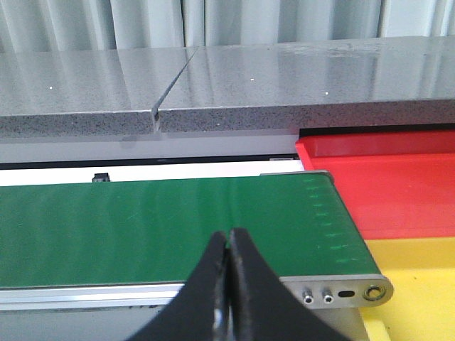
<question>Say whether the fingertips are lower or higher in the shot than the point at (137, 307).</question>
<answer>The fingertips are higher in the shot.</answer>
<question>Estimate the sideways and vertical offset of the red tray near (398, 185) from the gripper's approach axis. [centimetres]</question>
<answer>The gripper should go 23.0 centimetres right and 12.7 centimetres down.</answer>
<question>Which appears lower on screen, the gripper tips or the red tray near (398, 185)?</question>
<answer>In the frame, the gripper tips appear lower than the red tray near (398, 185).</answer>
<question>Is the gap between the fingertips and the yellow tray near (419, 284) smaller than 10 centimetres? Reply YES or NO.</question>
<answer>NO</answer>
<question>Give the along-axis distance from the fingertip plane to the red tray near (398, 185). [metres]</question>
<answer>Roughly 0.344 metres.</answer>
